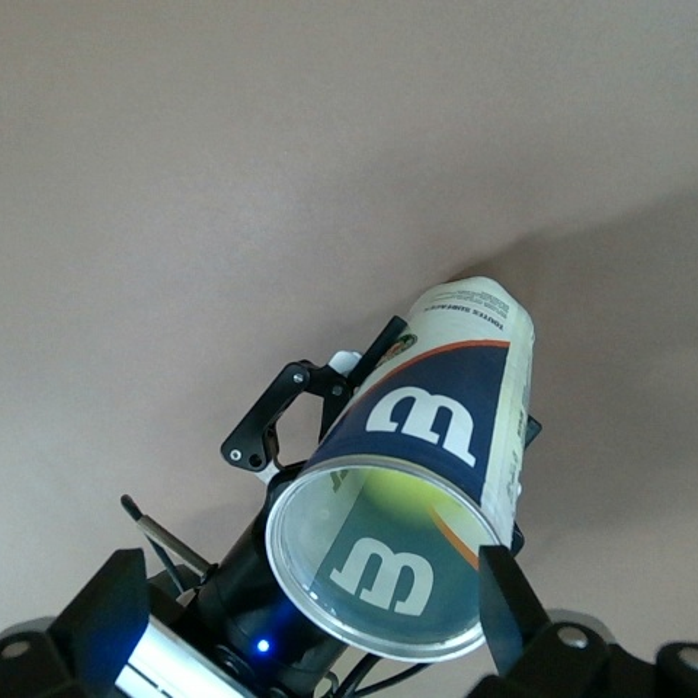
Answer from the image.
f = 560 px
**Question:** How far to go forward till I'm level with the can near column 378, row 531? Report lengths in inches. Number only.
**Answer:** 2.3

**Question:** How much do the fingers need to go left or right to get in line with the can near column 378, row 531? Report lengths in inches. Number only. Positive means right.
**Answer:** +0.9

